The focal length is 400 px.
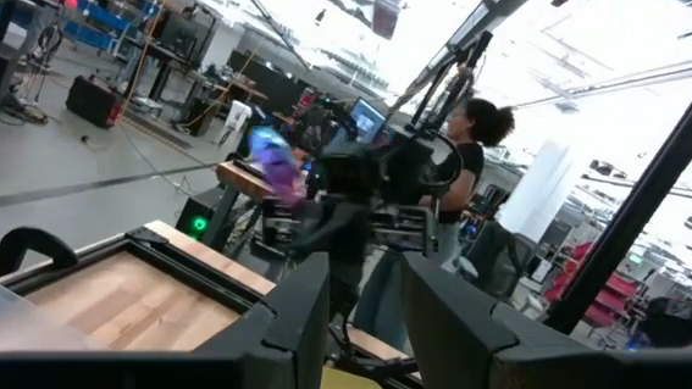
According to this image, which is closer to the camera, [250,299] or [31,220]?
[250,299]

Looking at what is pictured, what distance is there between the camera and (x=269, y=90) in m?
5.443

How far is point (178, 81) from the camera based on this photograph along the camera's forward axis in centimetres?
541.5

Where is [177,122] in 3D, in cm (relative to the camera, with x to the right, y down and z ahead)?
(-236.4, -100.9, 546.8)

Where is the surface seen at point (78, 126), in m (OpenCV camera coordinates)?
(-2.699, -0.690, 3.881)

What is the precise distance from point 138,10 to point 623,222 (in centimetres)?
590.5

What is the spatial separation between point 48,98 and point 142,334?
4891mm

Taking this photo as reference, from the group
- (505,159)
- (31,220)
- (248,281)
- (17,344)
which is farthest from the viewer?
(505,159)

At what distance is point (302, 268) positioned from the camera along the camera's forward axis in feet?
0.296

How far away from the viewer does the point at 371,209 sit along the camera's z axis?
0.396m

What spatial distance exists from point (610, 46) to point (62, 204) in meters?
4.514

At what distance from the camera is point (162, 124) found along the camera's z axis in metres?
5.288

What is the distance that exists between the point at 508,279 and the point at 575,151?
7.180ft

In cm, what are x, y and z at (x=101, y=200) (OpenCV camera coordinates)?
(-174.0, 4.3, 274.0)

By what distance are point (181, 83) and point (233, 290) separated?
17.774 feet

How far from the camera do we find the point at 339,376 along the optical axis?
0.591m

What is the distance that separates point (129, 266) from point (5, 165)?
2698 millimetres

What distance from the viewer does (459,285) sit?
3.27 inches

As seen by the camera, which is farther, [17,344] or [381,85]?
[381,85]

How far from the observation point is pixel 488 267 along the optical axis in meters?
3.228

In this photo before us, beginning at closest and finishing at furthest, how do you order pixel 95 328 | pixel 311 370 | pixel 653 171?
pixel 311 370 → pixel 95 328 → pixel 653 171

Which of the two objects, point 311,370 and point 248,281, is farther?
point 248,281

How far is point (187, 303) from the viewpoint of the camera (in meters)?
0.647
